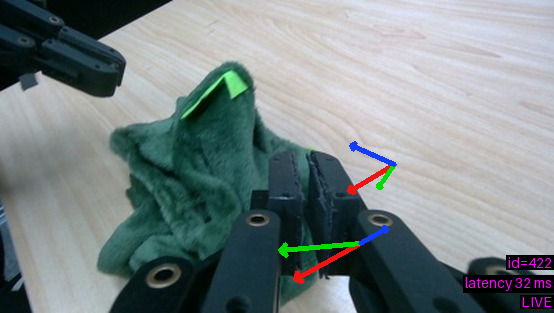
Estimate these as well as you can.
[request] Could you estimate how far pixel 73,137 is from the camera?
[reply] 11.9 inches
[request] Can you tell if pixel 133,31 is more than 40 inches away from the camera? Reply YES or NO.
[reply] NO
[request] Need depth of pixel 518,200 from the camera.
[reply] 6.9 inches
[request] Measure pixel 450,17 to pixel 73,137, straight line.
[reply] 17.0 inches
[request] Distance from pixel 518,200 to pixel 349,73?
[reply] 6.8 inches
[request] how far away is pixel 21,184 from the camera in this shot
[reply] 10.7 inches
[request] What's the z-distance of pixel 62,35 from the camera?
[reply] 6.8 inches
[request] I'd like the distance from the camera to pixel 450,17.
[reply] 12.3 inches
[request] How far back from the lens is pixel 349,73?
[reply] 11.2 inches
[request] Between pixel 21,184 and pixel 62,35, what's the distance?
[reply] 7.2 inches
